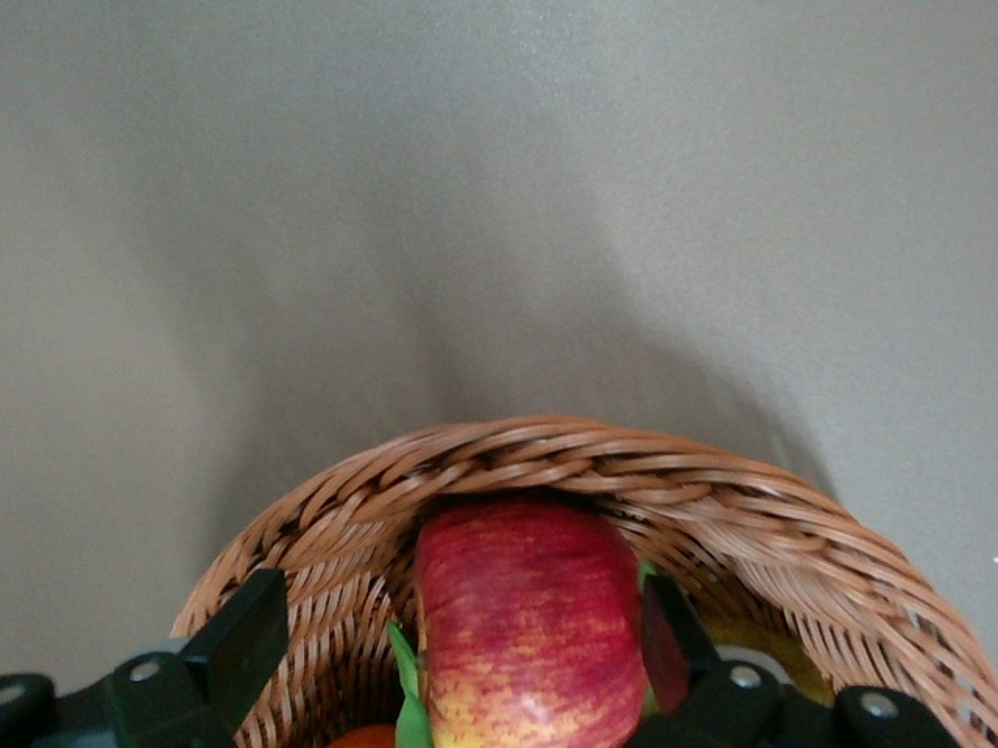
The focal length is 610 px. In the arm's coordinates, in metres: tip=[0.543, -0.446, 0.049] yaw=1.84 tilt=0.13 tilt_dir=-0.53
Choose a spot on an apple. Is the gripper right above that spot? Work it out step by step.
Apple: at (527, 622)
Spot straight below the gripper: (466, 608)
Offset right in the picture: about 0.018 m
Offset up in the picture: about 0.014 m (measured in the arm's xy plane; from this camera angle, the point appears below the landing spot)
Picture right, in the arm's axes = (cos(yaw), sin(yaw)) = (cos(1.84), sin(1.84)) = (-0.266, 0.964)
Picture up, in the arm's axes = (-sin(yaw), cos(yaw)) = (-0.964, -0.266)
Move = offset right * picture right + offset up * picture up = 0.018 * (-0.266, 0.964) + 0.014 * (-0.964, -0.266) = (-0.018, 0.014) m
Target = tip + move = (0.543, -0.446) + (-0.018, 0.014) = (0.525, -0.432) m
Distance to move = sqrt((-0.018)^2 + 0.014^2) = 0.023 m
Lined up (within 0.02 m)? 0.023 >= 0.02, so no
